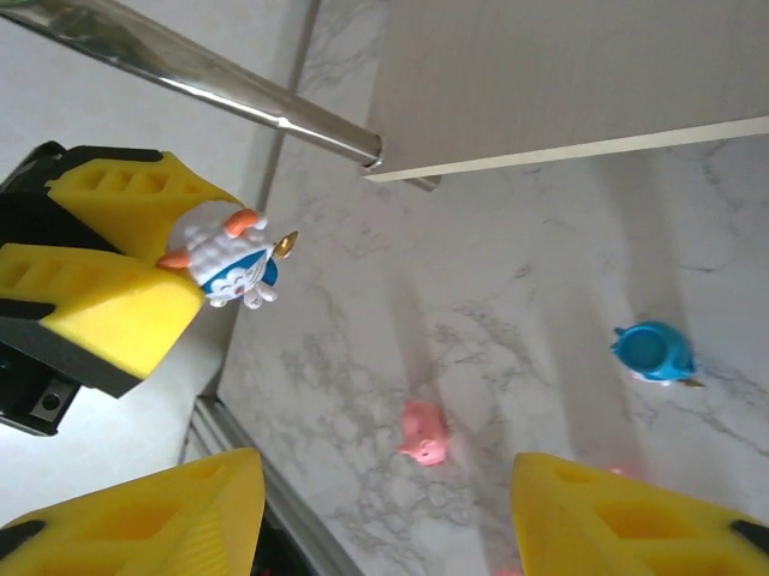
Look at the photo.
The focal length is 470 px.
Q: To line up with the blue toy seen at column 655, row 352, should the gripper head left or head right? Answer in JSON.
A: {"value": "right"}
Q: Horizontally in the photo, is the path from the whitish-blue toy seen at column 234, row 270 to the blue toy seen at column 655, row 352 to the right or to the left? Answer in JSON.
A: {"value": "right"}
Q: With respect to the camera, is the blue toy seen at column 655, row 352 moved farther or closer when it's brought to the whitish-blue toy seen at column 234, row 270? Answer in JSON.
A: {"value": "closer"}
